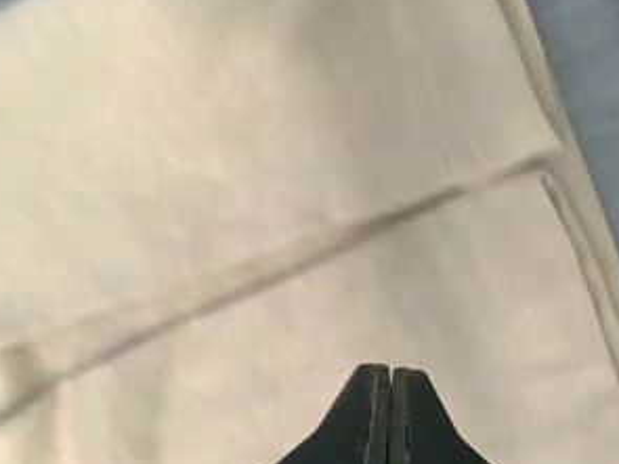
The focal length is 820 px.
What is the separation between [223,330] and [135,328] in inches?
0.98

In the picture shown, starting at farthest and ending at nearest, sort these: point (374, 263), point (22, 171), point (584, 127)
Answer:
point (22, 171) > point (374, 263) > point (584, 127)

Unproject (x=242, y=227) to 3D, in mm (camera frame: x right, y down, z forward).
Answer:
(-16, -1, 206)

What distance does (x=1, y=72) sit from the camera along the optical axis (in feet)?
0.71

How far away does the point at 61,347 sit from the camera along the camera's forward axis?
0.23 m

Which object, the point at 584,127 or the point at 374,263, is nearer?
the point at 584,127

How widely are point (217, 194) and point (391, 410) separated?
0.10 metres

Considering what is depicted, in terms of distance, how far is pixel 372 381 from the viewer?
0.13 meters

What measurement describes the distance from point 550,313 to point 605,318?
1.3cm

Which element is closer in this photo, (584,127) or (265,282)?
(584,127)

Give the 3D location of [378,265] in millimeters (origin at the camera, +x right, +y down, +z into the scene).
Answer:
(17, 8, 197)

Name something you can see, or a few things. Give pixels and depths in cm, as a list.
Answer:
- tan t-shirt (152, 166): 21.0 cm

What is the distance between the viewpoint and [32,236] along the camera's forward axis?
225 mm

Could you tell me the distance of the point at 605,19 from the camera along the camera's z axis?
17.0 cm

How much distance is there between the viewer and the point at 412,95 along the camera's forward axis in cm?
18.6

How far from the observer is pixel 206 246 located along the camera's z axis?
210 millimetres

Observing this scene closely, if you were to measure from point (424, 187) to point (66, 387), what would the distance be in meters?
0.12

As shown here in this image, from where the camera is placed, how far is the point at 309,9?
7.44 inches
